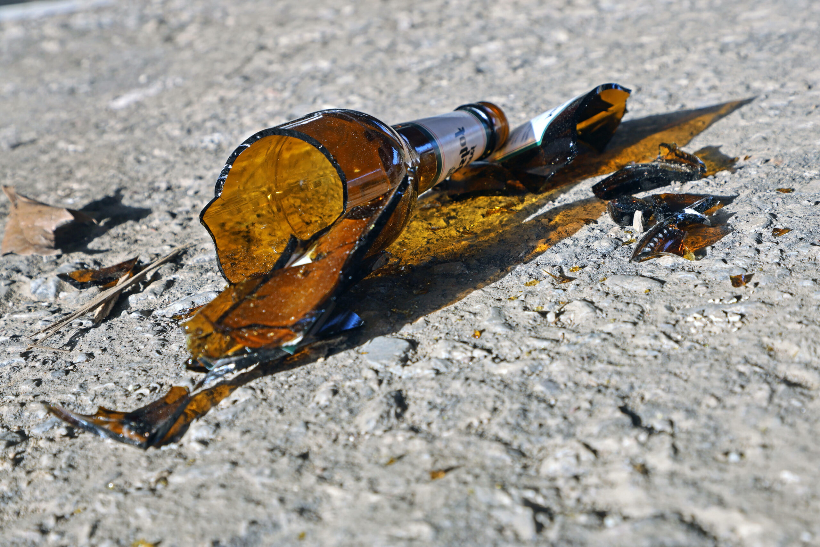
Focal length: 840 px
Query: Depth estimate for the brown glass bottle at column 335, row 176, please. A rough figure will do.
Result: 32 cm
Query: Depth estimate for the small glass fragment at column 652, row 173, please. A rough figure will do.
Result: 35 cm
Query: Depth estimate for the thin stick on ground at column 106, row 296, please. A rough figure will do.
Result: 32 cm
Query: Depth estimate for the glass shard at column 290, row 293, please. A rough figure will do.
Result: 27 cm
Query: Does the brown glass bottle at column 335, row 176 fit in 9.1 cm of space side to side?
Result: Yes
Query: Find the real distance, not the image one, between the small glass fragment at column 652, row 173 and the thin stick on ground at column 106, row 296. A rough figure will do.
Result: 22 cm
